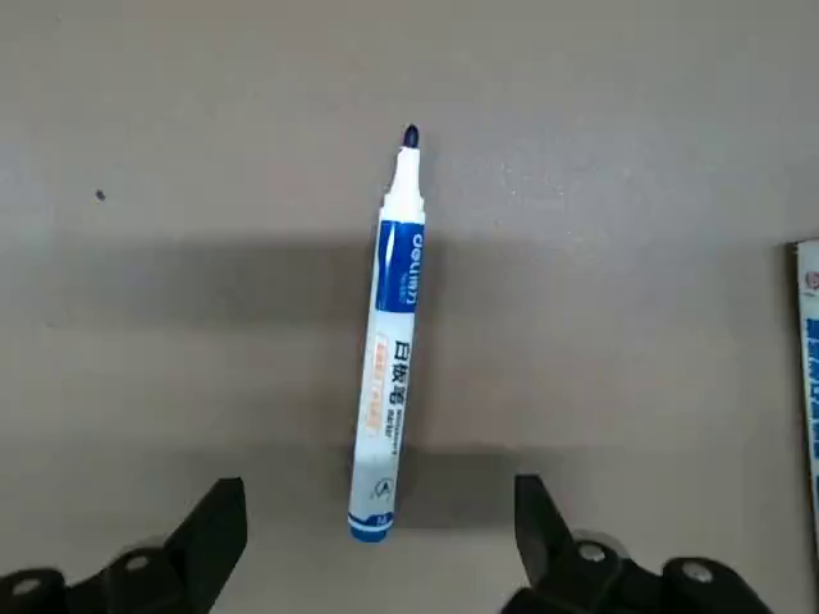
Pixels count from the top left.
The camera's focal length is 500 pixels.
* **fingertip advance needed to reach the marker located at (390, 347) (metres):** 0.008
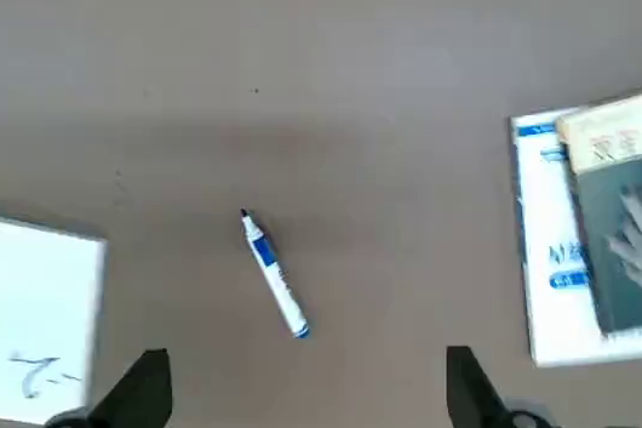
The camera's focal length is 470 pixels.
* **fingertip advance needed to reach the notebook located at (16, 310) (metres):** 0.294
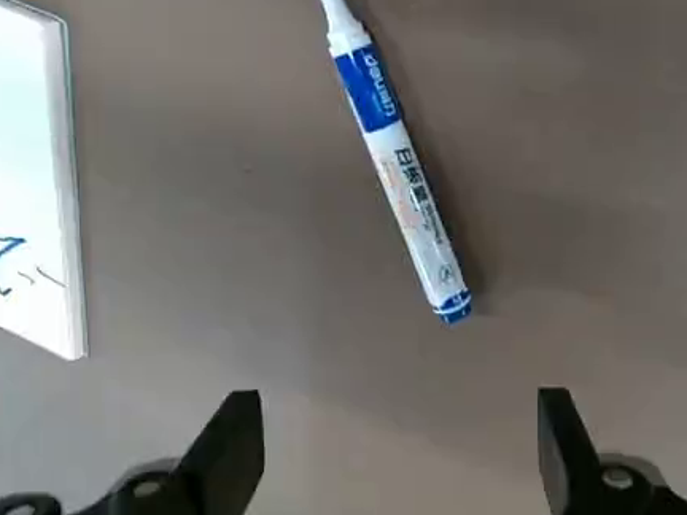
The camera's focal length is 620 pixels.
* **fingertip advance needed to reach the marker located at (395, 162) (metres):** 0.064
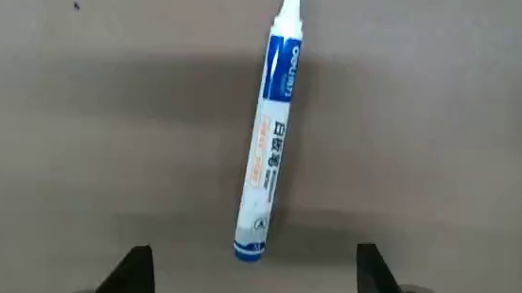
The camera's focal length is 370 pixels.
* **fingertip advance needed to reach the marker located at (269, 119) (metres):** 0.016
